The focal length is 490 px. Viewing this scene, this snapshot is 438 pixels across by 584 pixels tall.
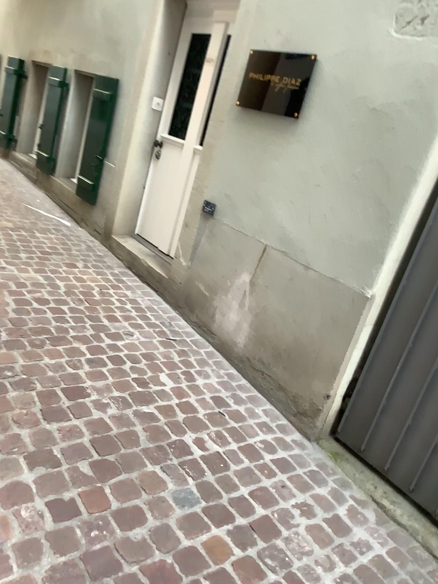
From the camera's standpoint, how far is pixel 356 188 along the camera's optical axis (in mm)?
2183

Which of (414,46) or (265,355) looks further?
(265,355)

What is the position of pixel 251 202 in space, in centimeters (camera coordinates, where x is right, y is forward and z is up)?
(18, 270, 50)

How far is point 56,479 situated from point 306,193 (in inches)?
65.9

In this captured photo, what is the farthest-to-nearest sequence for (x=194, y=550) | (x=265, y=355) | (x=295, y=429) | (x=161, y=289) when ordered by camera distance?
(x=161, y=289) → (x=265, y=355) → (x=295, y=429) → (x=194, y=550)

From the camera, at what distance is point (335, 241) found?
7.43 ft

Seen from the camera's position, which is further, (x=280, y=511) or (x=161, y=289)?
(x=161, y=289)

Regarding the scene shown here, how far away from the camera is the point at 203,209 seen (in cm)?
301

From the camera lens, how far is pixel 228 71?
9.40 ft

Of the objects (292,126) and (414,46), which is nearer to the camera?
(414,46)

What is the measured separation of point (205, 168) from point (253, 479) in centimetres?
180

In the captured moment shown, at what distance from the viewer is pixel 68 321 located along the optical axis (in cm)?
266

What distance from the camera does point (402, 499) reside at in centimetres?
206

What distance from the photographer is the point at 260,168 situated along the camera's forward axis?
8.72ft

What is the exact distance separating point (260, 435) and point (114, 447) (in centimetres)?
70

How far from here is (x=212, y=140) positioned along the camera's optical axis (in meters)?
2.90

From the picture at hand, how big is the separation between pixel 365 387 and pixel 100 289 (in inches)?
71.1

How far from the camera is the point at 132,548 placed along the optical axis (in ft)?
4.86

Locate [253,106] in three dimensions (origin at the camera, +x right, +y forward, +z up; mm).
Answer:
(189, 2638, 1014)

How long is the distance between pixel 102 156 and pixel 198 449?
9.43 ft

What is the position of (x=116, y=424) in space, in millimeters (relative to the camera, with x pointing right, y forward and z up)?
(-420, 1995, -542)

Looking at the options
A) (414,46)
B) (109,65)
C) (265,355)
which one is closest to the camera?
(414,46)

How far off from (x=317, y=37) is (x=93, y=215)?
2.48 metres
